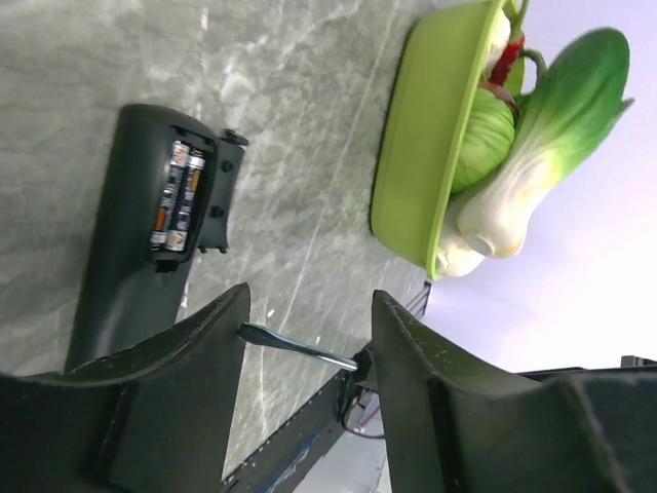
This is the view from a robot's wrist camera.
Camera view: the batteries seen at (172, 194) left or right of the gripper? left
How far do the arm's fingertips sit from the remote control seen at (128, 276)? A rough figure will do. 8 centimeters
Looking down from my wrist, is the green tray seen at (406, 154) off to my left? no
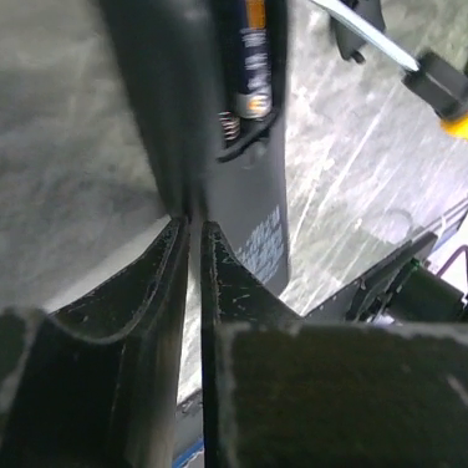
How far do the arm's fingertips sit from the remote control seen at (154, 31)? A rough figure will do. 7 centimeters
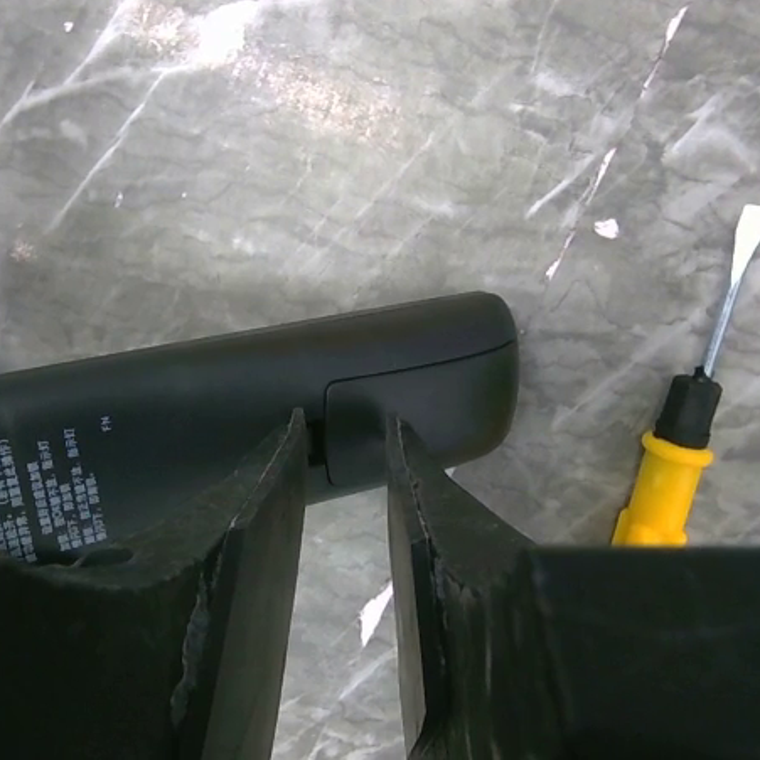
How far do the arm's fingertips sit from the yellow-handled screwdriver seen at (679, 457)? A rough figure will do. 10 centimeters
